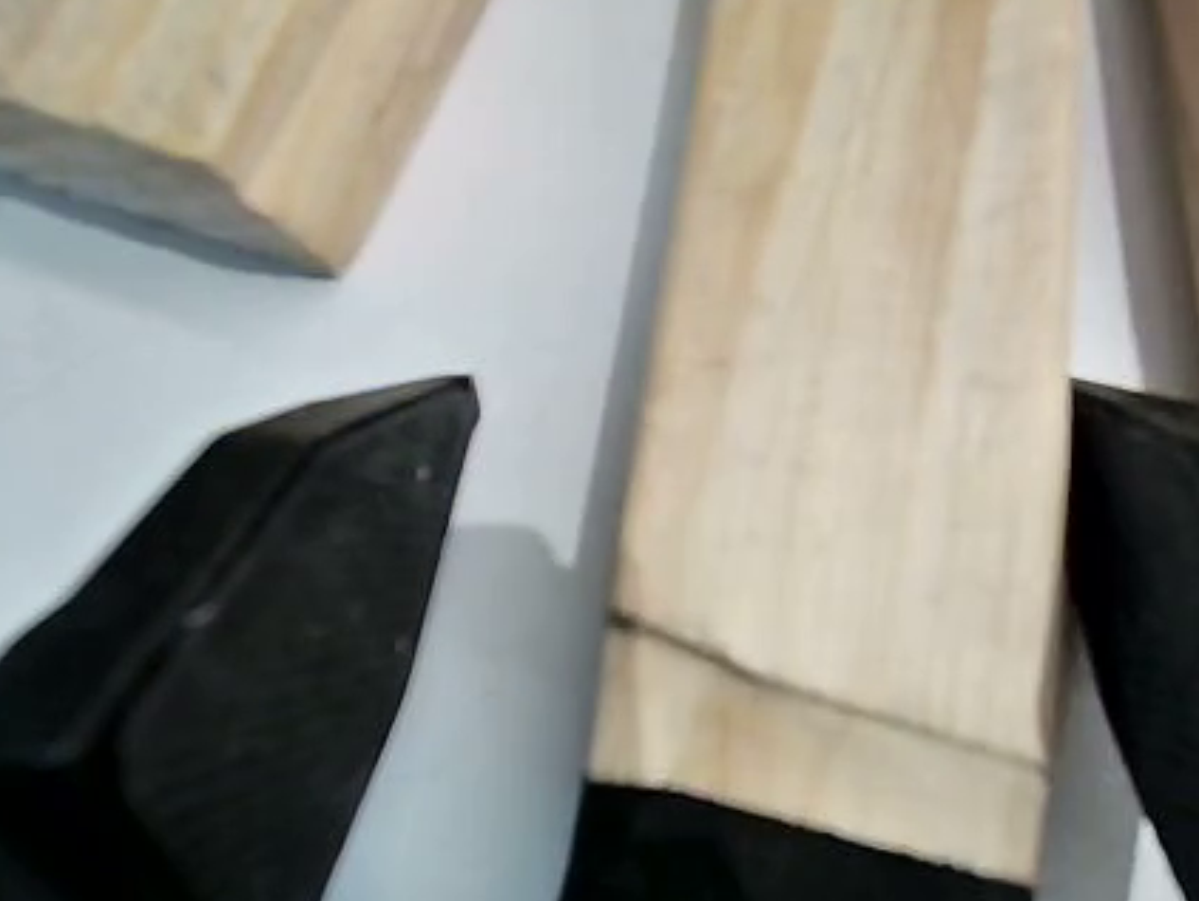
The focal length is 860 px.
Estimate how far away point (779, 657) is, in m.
0.075
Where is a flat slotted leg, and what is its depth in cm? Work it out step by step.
Position in the image: (873, 277)
Edges: (660, 315), (1066, 362)
Apparent span = √((1066 - 660)² + (362 - 315)²) = 409 px
Real span ≈ 4.1 cm
Distance = focal length × real span / apparent span = 860 × 4.1 / 409 = 8.6 cm
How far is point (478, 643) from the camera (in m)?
0.100
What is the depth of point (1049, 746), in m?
0.074
